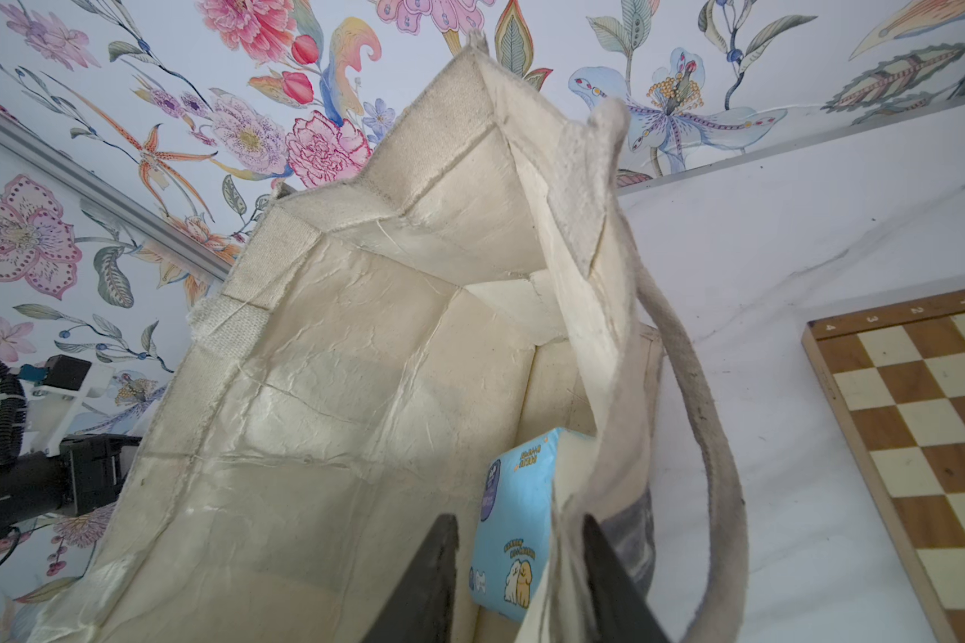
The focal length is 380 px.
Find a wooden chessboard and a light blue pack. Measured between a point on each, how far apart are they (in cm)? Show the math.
Wooden chessboard: at (942, 371), depth ≈ 24.7 cm
Light blue pack: at (511, 549), depth ≈ 23.3 cm
Gap across the image ≈ 30.0 cm
Depth gap = 24.7 − 23.3 = 1.4 cm
Distance = √(gap across the image² + depth gap²) = √(30.0² + 1.4²) = 30.0 cm
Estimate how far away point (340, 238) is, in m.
0.225
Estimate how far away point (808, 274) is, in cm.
34.2
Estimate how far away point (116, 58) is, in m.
0.481
